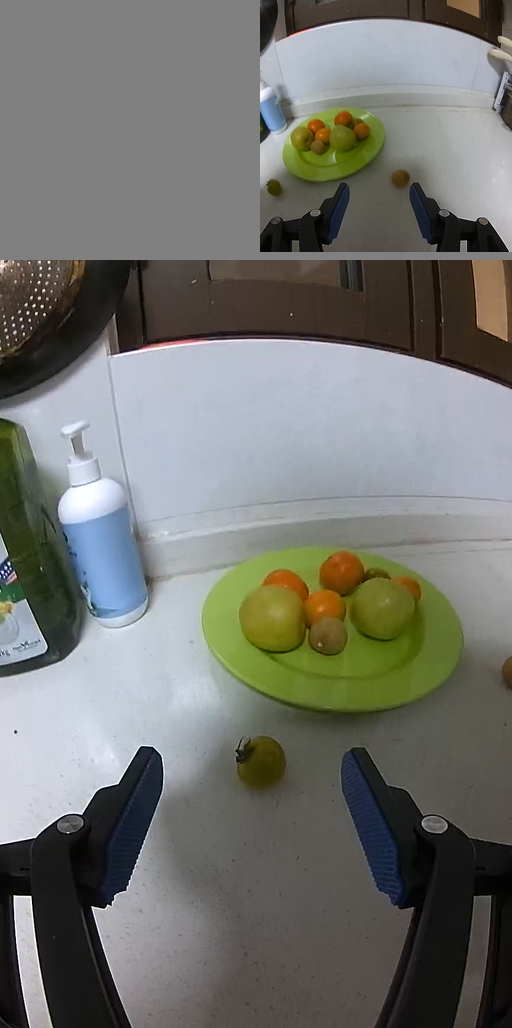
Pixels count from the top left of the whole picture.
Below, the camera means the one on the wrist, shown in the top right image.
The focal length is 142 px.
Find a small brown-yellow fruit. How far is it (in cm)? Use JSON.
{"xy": [400, 178], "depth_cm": 20.2}
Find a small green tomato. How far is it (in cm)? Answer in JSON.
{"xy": [274, 187], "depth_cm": 18.7}
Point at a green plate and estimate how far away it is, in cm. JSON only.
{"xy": [374, 139], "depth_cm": 27.1}
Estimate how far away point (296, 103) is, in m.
0.36
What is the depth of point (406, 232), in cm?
16.2
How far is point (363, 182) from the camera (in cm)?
22.2
